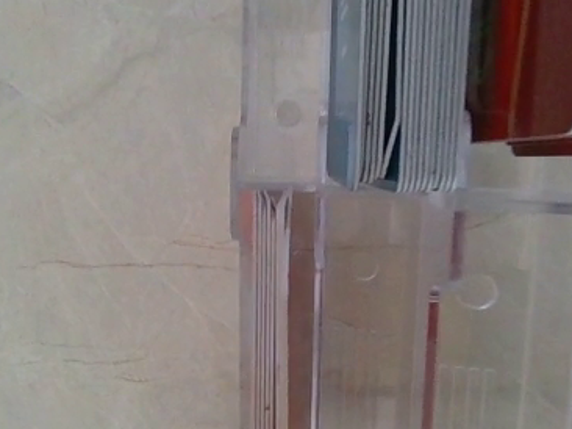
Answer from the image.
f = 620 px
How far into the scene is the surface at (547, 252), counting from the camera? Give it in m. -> 0.160 m
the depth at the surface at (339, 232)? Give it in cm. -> 17.0 cm
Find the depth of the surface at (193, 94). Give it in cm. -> 17.6 cm
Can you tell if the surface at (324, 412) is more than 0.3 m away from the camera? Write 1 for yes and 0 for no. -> 0
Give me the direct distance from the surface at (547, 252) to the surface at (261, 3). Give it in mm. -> 100 mm
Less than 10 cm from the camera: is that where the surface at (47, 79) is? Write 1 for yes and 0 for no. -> 0
